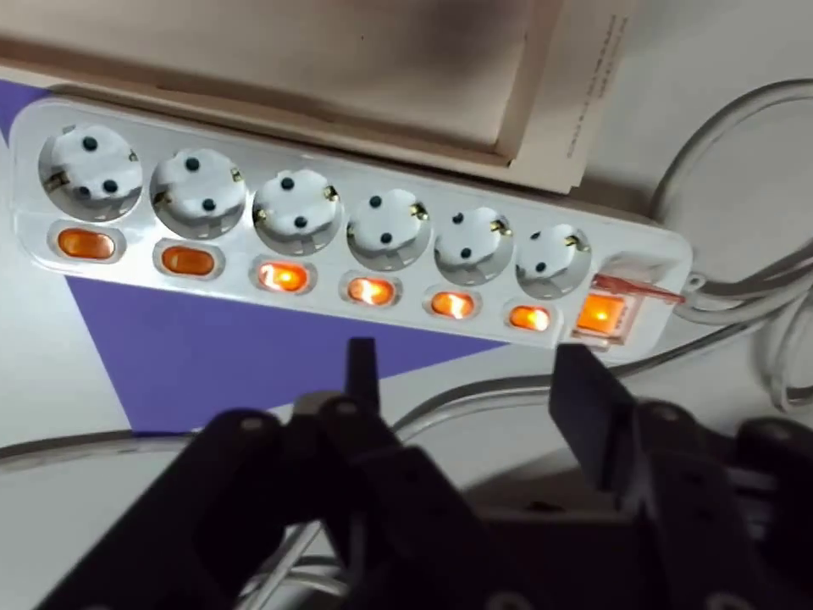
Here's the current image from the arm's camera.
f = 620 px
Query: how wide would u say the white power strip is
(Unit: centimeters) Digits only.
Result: 7.3
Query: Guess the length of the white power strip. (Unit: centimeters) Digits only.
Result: 30.6
